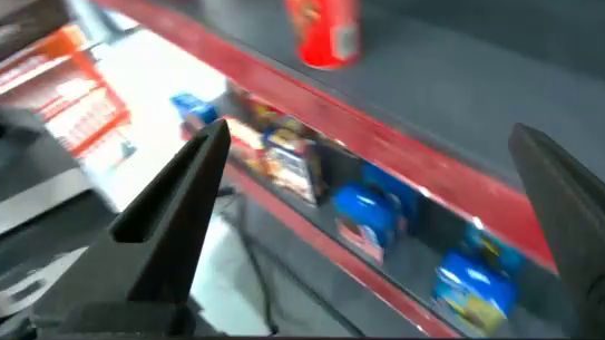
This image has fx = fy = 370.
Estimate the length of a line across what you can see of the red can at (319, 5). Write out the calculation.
Real span ≈ 6.3 cm
Edges: (286, 7), (356, 4)
Span in the image = √((356 - 286)² + (7 - 4)²) = 70 px
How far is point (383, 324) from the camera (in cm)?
94.0
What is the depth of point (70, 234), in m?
0.394
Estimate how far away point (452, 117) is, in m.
0.303
